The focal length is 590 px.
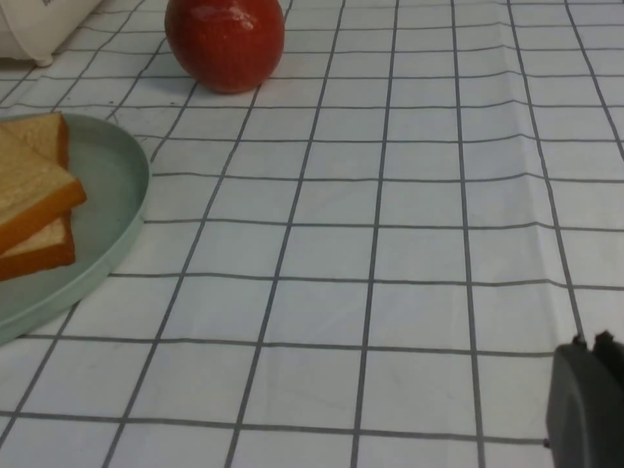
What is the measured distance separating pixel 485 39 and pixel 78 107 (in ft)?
1.004

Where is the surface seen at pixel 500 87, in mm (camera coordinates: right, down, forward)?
(130, -101, 400)

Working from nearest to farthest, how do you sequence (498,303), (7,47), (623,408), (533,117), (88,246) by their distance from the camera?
(623,408) < (498,303) < (88,246) < (533,117) < (7,47)

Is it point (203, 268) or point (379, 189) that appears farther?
point (379, 189)

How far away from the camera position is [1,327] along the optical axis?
0.273 m

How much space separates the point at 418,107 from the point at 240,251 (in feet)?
0.544

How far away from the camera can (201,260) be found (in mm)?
308

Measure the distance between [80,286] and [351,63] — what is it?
0.261 m

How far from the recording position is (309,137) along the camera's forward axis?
0.381 meters

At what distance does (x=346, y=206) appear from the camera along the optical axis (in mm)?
327

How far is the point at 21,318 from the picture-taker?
27.6cm

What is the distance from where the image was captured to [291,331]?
0.267 m

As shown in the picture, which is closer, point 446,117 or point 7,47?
point 446,117

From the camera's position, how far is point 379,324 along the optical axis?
0.866 feet

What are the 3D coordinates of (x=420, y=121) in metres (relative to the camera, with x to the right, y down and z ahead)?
(0.071, -0.073, 0.380)

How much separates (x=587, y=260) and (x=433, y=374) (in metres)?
0.101

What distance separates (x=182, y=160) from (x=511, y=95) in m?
0.220

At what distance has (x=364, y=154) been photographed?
1.185 feet

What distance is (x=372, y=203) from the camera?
32.6cm

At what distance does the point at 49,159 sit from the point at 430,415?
23.2 cm

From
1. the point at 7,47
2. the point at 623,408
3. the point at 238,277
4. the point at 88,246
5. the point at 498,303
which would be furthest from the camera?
the point at 7,47

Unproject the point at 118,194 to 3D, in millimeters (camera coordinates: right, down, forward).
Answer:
(-110, -22, 350)
